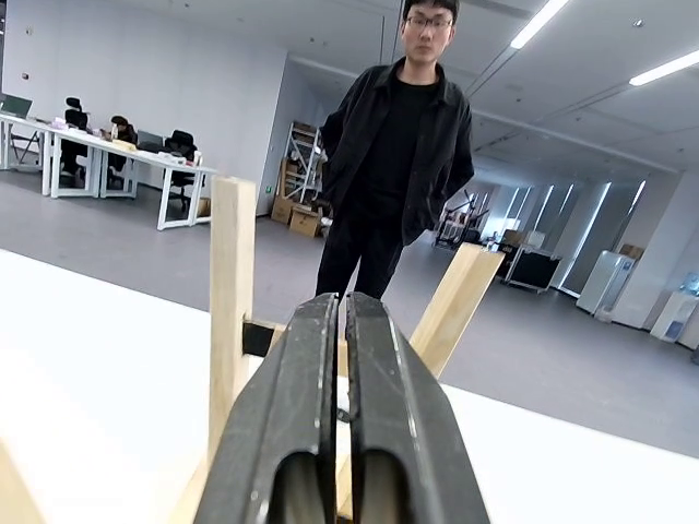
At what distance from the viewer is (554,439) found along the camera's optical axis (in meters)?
0.453

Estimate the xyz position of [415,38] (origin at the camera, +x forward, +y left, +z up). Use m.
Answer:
(1.080, -0.230, 0.795)

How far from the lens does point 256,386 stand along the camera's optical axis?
0.064m

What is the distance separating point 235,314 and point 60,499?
0.580 feet

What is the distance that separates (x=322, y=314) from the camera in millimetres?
81

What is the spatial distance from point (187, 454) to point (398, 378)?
0.291 m

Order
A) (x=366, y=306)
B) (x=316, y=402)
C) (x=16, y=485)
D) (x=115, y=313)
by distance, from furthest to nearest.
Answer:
(x=115, y=313) > (x=16, y=485) > (x=366, y=306) > (x=316, y=402)

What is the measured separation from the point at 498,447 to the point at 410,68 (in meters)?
1.244

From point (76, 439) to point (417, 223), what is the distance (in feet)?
4.123

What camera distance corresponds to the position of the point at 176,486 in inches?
10.00

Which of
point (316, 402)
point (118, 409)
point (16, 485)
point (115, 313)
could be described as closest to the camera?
point (316, 402)

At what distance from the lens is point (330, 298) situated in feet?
0.293

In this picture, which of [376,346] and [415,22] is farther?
[415,22]

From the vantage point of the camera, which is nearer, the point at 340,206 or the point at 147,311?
the point at 147,311

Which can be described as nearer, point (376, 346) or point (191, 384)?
point (376, 346)

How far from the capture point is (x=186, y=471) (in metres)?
0.268

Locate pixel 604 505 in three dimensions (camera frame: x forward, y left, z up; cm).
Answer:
(35.6, -28.2, -24.1)

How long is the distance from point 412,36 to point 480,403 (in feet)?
3.777

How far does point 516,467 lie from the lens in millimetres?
379

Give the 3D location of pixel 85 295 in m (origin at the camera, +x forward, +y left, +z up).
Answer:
(0.469, 0.365, -0.016)

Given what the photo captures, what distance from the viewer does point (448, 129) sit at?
4.023 ft

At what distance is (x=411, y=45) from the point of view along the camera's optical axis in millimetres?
1098

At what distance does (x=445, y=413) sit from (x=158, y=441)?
311mm
